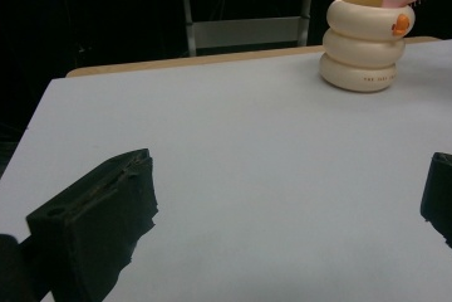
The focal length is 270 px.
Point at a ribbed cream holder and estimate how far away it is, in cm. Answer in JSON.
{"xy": [363, 38], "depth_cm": 31.4}
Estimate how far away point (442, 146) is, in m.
0.265
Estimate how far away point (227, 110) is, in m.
0.308
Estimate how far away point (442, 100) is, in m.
0.347
